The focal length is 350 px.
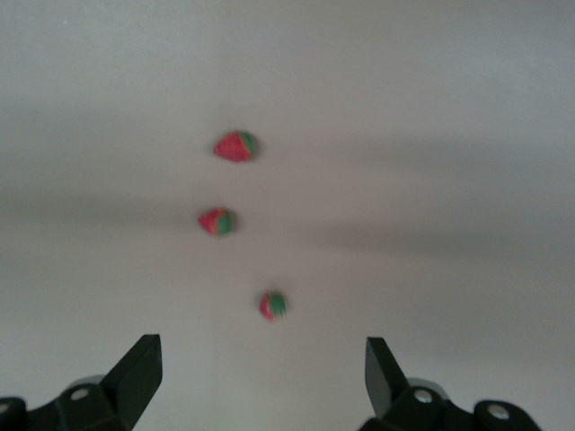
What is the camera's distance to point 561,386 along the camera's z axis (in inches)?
19.02

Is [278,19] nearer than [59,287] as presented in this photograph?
Yes

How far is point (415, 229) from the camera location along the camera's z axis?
15.83 inches

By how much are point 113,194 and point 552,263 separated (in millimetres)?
524

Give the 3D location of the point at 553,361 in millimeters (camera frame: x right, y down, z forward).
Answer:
(358, 196, 467)

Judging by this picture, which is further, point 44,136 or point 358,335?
point 358,335

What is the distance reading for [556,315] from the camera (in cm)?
44.0

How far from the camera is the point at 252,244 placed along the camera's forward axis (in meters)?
0.416

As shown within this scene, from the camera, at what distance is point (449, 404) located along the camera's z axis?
3.99 inches

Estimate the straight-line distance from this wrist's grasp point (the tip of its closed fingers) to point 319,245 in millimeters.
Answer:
255

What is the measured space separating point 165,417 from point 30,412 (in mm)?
504

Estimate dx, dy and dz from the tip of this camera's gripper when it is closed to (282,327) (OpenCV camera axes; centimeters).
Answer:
(0.1, 8.6, 29.6)

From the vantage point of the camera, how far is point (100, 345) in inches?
18.92

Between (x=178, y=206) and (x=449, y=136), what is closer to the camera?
(x=449, y=136)

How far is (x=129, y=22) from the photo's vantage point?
330 mm

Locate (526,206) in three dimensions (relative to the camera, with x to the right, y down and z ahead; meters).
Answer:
(0.267, -0.011, 0.388)

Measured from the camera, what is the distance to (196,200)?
1.302ft

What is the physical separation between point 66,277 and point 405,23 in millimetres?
486

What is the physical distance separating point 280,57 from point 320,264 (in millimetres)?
234

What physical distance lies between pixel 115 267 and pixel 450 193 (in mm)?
409

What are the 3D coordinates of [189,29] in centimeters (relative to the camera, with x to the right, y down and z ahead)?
(-9.6, -18.0, 33.0)

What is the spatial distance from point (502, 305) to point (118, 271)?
1.602 feet

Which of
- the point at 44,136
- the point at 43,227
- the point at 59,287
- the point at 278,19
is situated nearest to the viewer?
the point at 278,19

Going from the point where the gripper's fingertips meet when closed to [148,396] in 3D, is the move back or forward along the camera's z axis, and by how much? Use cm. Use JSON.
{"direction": "back", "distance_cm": 2.6}

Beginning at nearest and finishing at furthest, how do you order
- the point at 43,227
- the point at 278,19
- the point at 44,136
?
1. the point at 278,19
2. the point at 44,136
3. the point at 43,227

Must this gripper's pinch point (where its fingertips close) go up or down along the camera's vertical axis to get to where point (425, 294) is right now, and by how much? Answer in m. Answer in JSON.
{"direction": "down", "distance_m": 0.037}

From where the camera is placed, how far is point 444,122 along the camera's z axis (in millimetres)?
356
